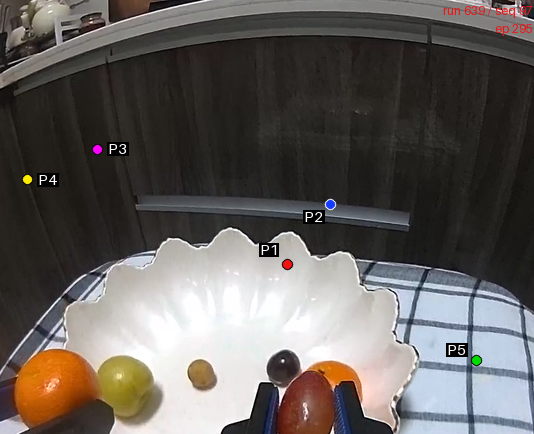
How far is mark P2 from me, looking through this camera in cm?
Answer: roughly 66.6 cm
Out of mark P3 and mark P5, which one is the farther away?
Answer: mark P3
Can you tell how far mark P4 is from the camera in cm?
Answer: roughly 86.8 cm
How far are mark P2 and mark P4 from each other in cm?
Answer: roughly 82.6 cm
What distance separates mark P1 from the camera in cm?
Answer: roughly 34.7 cm
